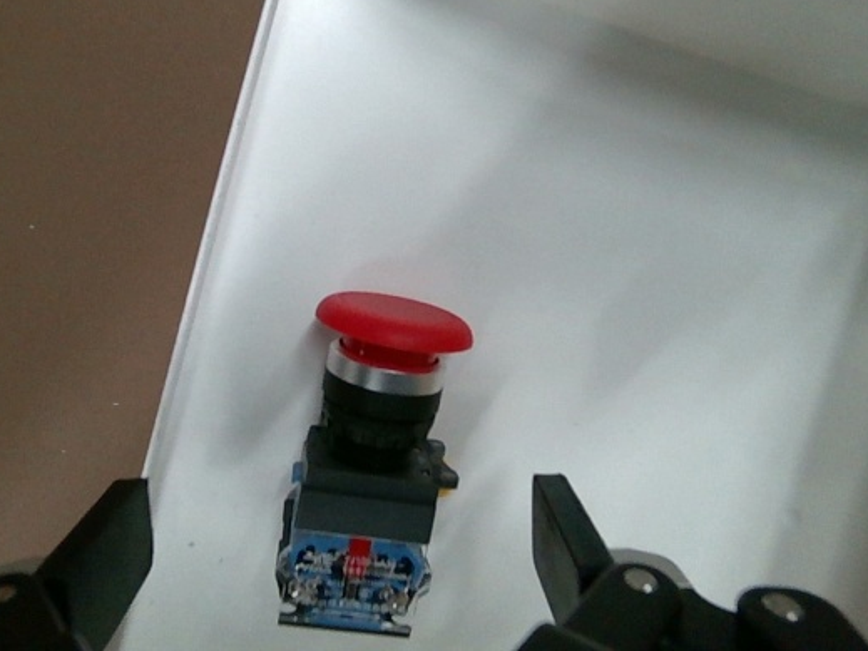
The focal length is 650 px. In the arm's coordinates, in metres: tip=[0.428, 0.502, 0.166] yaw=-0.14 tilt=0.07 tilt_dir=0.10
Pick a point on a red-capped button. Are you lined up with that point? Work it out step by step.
Red-capped button: pixel (375, 417)
Going straight down, the gripper lands at: (340, 487)
Offset right in the picture ~ 0.008 m
Offset up in the picture ~ 0.023 m
Picture right, in the arm's axes = (cos(yaw), sin(yaw)) = (cos(-0.14), sin(-0.14)) = (0.990, -0.140)
Picture up, in the arm's axes = (-sin(yaw), cos(yaw)) = (0.140, 0.990)
Move = offset right * picture right + offset up * picture up = 0.008 * (0.990, -0.140) + 0.023 * (0.140, 0.990) = (0.011, 0.022) m
Target = tip + move = (0.428, 0.502) + (0.011, 0.022) = (0.439, 0.524) m
Distance to move = sqrt(0.011**2 + 0.022**2) = 0.025 m
Lined up (within 0.02 m)? 0.025 >= 0.02, so no
